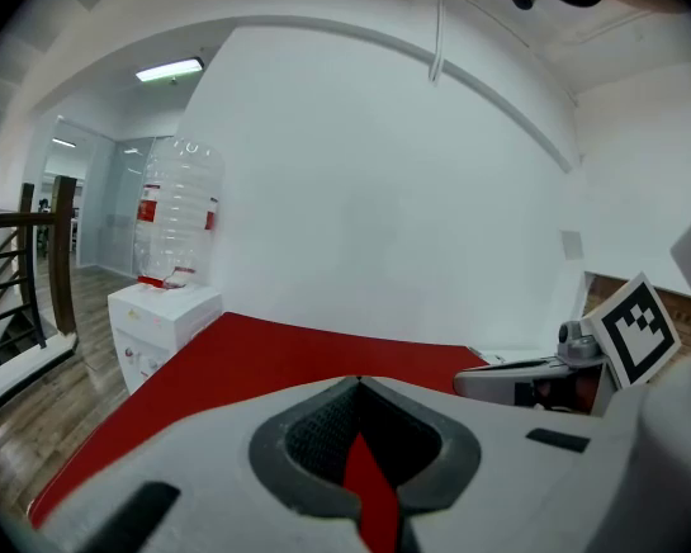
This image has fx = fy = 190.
Need the closer of the point at (203, 146) and the point at (425, 402) to the camera.
point at (425, 402)
Estimate the distance that separates the point at (312, 360) and the point at (462, 141). (in centimetres) Just the number.
109.7
Find the depth of the point at (292, 264). (in centimetres) Just the number.
70.9
How far apart are the point at (203, 146) and the point at (356, 227) in real space, point to point, in centimetres? Just the number.
57.4
Compare the depth of the point at (312, 360) and the point at (356, 227). Which is farther?
point at (356, 227)
How far away does the point at (424, 245) sit from the point where this was shot, in centimetres? Just the number.
75.1
